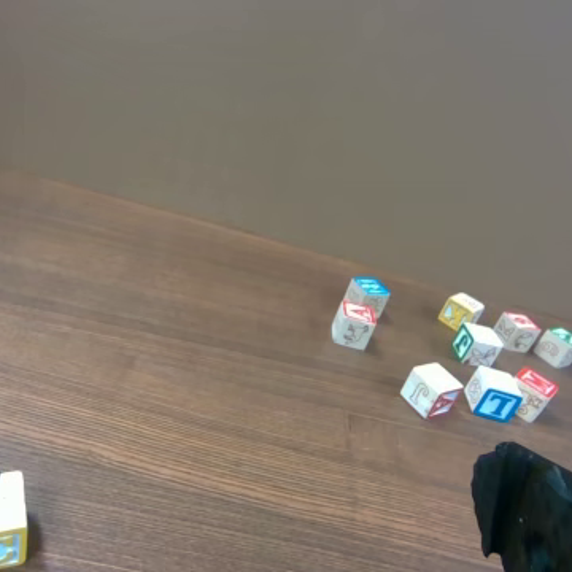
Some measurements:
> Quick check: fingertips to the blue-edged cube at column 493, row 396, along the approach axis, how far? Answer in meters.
I'd say 0.263 meters.
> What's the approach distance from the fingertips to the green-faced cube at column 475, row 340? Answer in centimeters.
I'd say 33.4 centimeters.
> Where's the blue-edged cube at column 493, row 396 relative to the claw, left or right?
Right, as far as I can tell.
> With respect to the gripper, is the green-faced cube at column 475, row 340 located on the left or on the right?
The answer is right.
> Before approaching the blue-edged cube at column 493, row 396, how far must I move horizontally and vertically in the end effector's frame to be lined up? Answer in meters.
To line the gripper up with the blue-edged cube at column 493, row 396 in its own frame, it should move 0.203 meters to the right and 0.189 meters down.
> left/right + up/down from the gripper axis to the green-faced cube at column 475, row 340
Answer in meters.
The gripper should go 0.215 meters to the right and 0.181 meters down.
